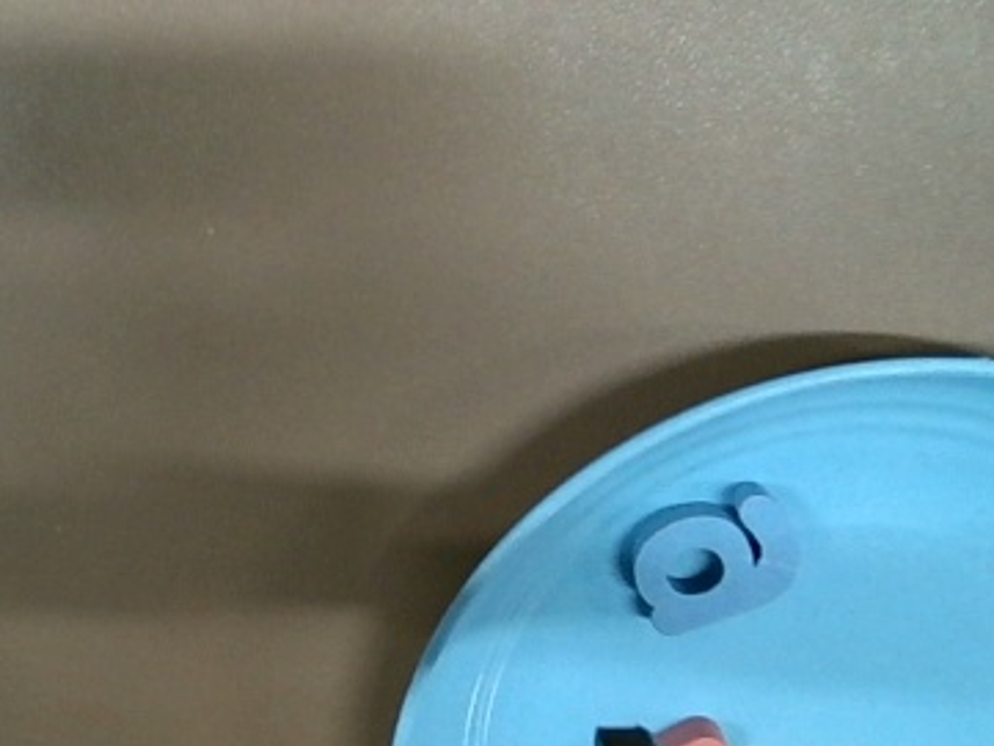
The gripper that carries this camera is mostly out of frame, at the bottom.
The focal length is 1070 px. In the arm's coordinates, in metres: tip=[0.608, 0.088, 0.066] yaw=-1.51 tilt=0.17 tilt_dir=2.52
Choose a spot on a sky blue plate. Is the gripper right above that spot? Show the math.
Sky blue plate: at (981, 684)
Going straight down, the gripper lands at: (334, 555)
Gap right in the picture ≈ 0.135 m
Gap up in the picture ≈ -0.023 m
Picture right, in the arm's axes = (cos(yaw), sin(yaw)) = (cos(-1.51), sin(-1.51)) = (0.061, -0.998)
Picture up, in the arm's axes = (-sin(yaw), cos(yaw)) = (0.998, 0.061)
Move = gap right × picture right + gap up × picture up = 0.135 × (0.061, -0.998) + (-0.023) × (0.998, 0.061) = (-0.015, -0.136) m
Goal = tip + move = (0.608, 0.088) + (-0.015, -0.136) = (0.593, -0.048) m
Length of the move = √((-0.015)² + (-0.136)²) = 0.137 m
Lined up (within 0.02 m)? 0.137 ≥ 0.02, so no
